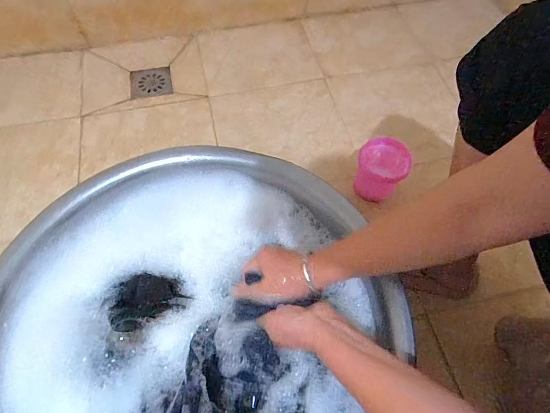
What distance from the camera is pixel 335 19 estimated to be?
38.48 inches

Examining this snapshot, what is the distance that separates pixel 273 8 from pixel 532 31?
2.493ft

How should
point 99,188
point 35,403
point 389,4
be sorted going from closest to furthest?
point 35,403 → point 99,188 → point 389,4

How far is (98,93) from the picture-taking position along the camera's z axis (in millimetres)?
835

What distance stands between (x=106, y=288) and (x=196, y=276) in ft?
0.420

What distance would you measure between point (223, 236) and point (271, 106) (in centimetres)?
40.9

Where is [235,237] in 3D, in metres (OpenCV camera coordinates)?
(-0.063, 0.050, 0.532)

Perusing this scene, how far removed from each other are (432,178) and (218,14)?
73.4cm

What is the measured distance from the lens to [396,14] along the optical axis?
0.969m

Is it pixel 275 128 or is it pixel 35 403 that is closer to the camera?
pixel 35 403

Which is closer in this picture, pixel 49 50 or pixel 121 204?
pixel 121 204

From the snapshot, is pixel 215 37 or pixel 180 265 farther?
pixel 215 37

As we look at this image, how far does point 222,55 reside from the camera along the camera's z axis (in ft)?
2.896

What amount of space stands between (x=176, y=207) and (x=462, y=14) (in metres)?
1.041

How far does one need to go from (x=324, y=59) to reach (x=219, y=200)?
0.564 meters

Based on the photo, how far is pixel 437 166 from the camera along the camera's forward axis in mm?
732

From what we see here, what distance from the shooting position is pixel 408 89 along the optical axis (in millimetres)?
844

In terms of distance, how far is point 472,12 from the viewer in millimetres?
1019

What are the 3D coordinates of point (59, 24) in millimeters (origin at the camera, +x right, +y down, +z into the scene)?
(-554, -466, 860)

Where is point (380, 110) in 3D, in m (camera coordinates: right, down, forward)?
(0.258, -0.234, 0.815)

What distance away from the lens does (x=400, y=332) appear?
17.06 inches

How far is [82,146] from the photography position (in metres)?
0.753

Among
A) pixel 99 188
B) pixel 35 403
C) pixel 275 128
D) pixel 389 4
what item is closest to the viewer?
pixel 35 403
